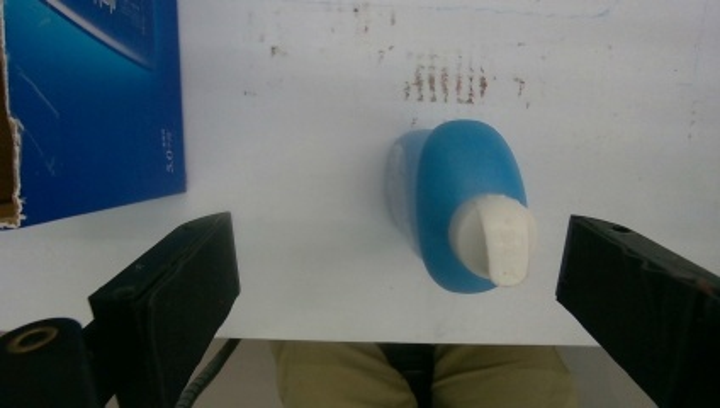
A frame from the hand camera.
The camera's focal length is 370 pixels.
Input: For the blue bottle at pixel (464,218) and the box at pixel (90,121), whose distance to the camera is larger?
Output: box
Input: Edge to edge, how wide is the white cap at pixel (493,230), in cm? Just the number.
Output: 3.1
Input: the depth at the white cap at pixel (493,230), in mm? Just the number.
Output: 136
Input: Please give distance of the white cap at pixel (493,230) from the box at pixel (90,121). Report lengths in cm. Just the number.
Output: 21.2
